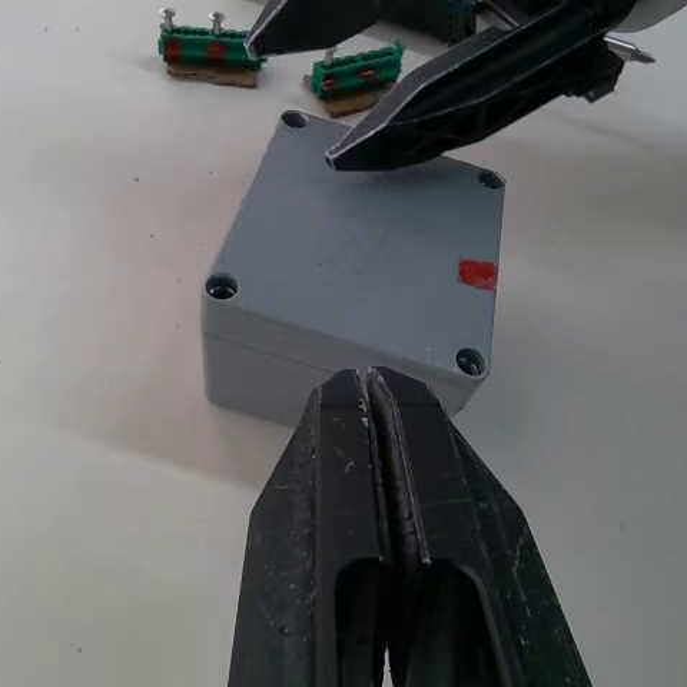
Side to side, the width of the lid is about 2.7 inches.
